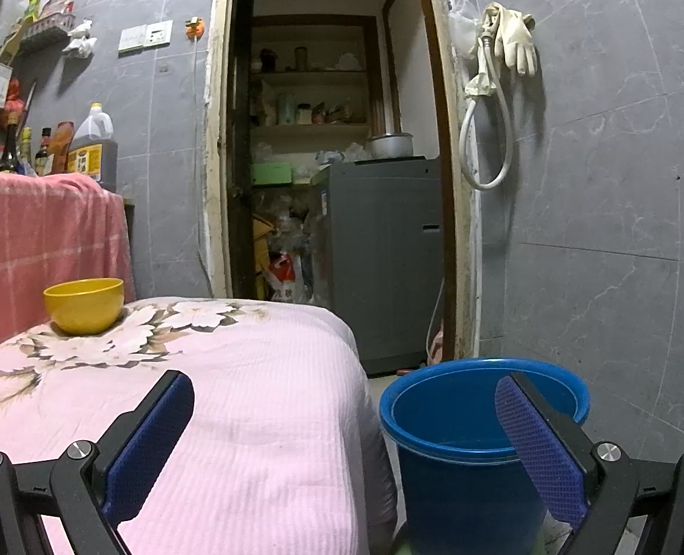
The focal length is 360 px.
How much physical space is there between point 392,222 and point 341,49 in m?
1.505

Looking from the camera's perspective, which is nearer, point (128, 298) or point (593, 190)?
point (593, 190)

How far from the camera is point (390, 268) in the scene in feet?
4.435

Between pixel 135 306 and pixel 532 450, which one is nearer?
pixel 532 450

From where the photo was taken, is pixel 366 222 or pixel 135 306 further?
pixel 366 222

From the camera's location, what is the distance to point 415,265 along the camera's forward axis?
136.9 cm

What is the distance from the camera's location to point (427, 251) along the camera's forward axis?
54.07 inches

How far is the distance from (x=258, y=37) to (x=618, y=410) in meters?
2.615

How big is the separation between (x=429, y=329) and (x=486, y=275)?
44.5cm

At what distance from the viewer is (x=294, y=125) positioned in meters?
2.063

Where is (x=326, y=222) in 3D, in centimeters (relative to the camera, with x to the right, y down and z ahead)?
(-5.9, -20.7, 135.9)

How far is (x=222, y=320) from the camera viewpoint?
1.472 ft

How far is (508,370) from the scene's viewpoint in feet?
1.634

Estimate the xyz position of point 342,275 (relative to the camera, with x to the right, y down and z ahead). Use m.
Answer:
(0.001, -0.009, 1.321)

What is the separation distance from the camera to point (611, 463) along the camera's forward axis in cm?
5.8

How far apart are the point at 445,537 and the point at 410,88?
1906mm

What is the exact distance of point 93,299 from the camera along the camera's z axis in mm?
414

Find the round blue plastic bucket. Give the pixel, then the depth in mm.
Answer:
(461, 489), 320 mm
